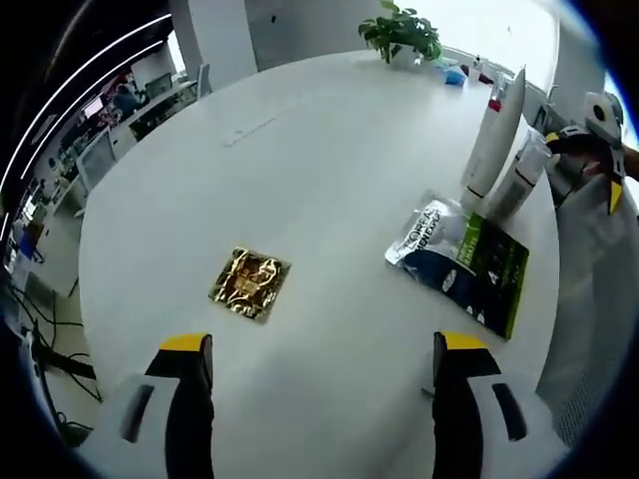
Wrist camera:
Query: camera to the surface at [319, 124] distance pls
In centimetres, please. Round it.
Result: 34 cm
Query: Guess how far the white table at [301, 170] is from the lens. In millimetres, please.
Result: 270 mm
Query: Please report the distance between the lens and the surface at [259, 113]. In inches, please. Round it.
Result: 16 in
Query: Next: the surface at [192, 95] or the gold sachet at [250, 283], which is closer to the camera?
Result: The gold sachet at [250, 283]
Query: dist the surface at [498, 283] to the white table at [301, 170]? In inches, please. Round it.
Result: 11 in
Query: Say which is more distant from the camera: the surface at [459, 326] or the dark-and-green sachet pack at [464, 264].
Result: The dark-and-green sachet pack at [464, 264]
